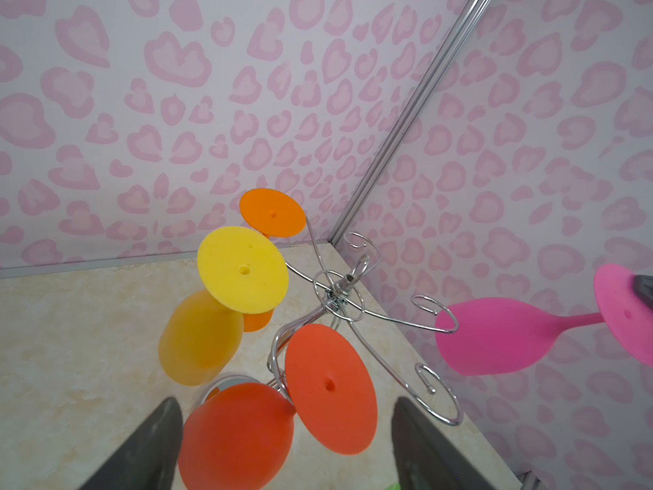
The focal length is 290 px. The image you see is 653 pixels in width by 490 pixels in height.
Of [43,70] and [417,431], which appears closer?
[417,431]

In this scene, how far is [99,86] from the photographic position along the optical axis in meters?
0.38

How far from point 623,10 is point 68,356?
1071 mm

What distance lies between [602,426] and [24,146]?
3.622 feet

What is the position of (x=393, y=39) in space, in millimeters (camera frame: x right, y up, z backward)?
(140, 415, -660)

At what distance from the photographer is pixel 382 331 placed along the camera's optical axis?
798 millimetres

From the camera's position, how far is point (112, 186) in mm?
466

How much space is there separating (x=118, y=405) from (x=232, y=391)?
0.946 feet

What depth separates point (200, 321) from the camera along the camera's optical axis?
0.26 m

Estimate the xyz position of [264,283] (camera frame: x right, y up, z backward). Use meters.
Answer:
(-0.050, -0.029, -0.223)

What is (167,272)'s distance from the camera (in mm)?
578

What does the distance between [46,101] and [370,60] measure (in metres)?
0.60

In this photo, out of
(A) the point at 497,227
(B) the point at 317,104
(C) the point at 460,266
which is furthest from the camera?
(C) the point at 460,266

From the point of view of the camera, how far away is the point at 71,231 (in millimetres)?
467

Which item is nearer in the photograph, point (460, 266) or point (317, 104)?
point (317, 104)

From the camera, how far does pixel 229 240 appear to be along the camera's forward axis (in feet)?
0.74

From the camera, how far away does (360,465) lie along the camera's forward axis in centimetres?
51.1

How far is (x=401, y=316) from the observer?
35.83 inches

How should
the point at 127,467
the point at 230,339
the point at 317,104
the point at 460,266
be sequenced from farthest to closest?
the point at 460,266 → the point at 317,104 → the point at 230,339 → the point at 127,467

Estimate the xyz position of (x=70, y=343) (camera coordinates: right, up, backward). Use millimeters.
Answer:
(-401, -145, -395)

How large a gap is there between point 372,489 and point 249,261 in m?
0.47

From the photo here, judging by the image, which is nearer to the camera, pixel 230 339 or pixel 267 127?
pixel 230 339

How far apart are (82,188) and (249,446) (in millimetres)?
486
